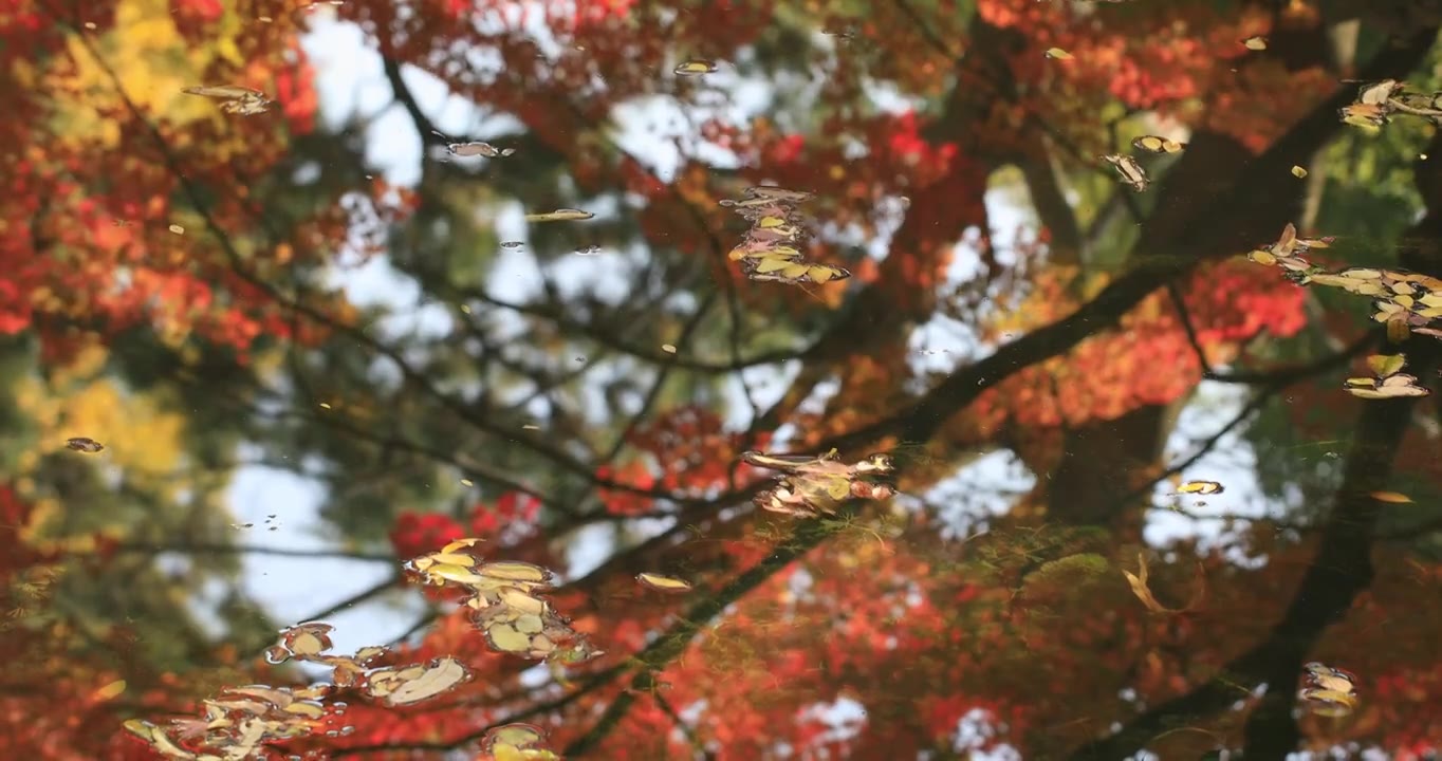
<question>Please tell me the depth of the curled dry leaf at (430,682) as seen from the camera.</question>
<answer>approximately 1.1 metres</answer>
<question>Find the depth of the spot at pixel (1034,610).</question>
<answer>approximately 1.2 metres</answer>
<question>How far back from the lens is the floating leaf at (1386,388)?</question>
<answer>approximately 1.3 metres</answer>
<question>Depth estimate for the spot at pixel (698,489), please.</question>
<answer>approximately 1.2 metres</answer>
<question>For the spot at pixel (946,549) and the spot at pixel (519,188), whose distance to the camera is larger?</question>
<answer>the spot at pixel (519,188)</answer>
